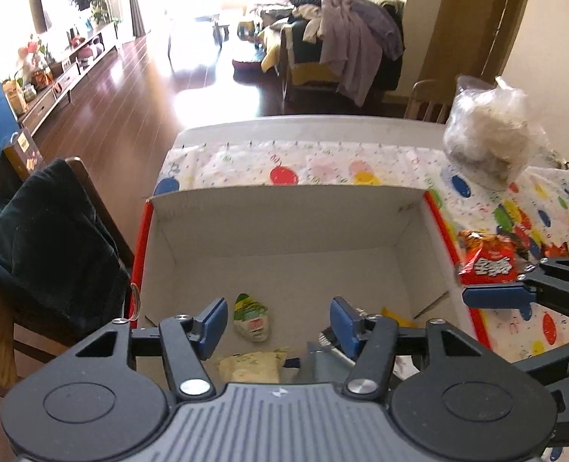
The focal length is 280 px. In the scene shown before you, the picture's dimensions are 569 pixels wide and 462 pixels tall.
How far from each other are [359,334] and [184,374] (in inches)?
2.39

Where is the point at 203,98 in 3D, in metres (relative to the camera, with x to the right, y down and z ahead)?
(-0.633, -1.045, 2.012)

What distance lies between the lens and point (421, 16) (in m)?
1.445

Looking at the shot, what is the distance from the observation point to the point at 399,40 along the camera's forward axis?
1.460 m

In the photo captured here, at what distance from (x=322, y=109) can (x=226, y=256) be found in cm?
181.4

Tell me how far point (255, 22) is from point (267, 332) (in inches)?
133.36

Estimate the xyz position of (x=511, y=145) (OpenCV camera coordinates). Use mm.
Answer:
(393, -150, 359)

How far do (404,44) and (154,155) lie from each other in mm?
1921

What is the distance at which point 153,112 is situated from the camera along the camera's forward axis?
74.51 inches

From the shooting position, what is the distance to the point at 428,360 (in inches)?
2.67

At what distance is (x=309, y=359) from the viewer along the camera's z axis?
0.249 meters

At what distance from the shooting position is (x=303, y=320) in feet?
0.948

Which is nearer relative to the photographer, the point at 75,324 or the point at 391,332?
the point at 391,332

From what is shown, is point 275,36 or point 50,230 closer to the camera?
point 50,230

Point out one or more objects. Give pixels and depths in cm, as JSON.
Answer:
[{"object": "pale yellow packet", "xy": [250, 368], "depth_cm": 20.5}, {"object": "small green-and-white wrapped snack", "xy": [253, 317], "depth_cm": 27.4}, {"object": "red snack bag", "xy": [488, 263], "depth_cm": 30.1}, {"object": "dark garment", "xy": [43, 240], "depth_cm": 34.5}, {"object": "red-edged cardboard box", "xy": [294, 225], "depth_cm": 29.5}]

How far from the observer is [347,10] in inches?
54.18

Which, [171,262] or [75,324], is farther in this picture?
[75,324]

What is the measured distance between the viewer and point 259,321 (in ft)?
0.894
